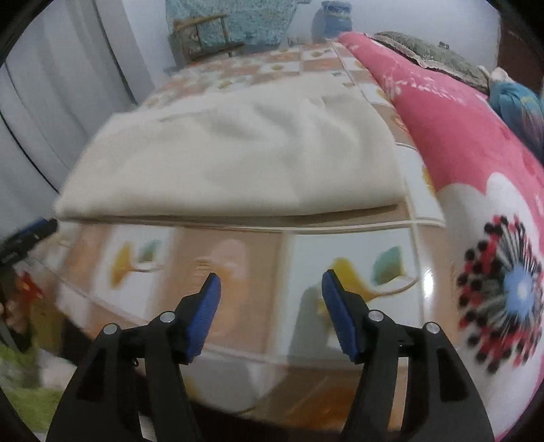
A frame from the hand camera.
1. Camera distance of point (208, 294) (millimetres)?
Roughly 90 mm from the viewpoint.
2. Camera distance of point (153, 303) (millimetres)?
Roughly 146 mm from the viewpoint.
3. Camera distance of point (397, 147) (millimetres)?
Roughly 176 mm from the viewpoint.
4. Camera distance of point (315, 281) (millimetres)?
Roughly 138 mm from the viewpoint.
